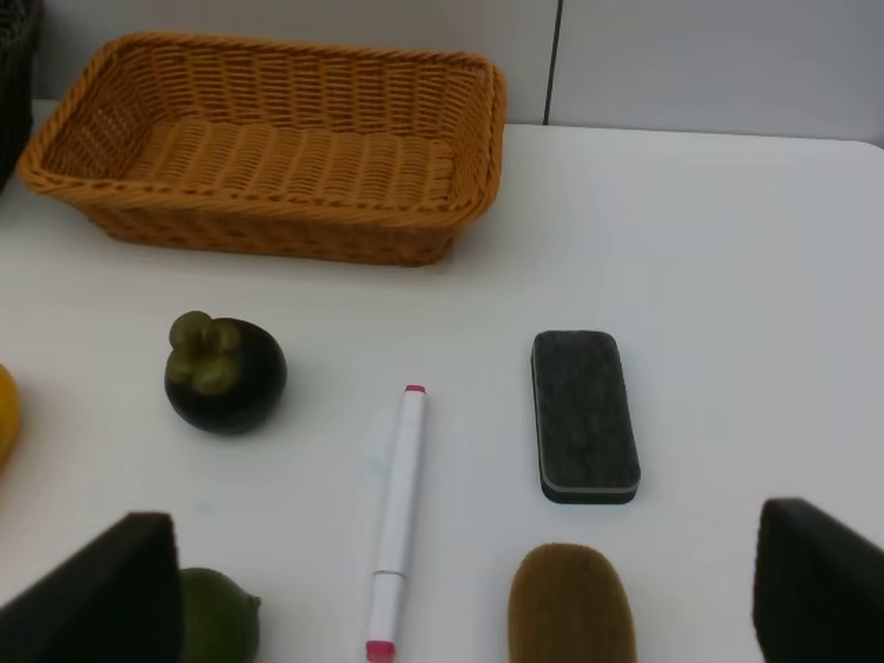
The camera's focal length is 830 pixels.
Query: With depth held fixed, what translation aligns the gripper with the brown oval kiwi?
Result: right by 4.9 centimeters / down by 16.3 centimeters
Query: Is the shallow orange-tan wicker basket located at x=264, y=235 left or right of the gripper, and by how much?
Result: left by 11.6 centimeters
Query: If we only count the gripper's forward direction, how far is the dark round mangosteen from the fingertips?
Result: 28.0 centimeters
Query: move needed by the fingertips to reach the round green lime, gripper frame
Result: left by 9.1 centimeters / down by 15.3 centimeters / forward by 16.6 centimeters
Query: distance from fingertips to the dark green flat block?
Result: 33.6 centimeters
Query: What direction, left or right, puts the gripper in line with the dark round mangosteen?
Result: left
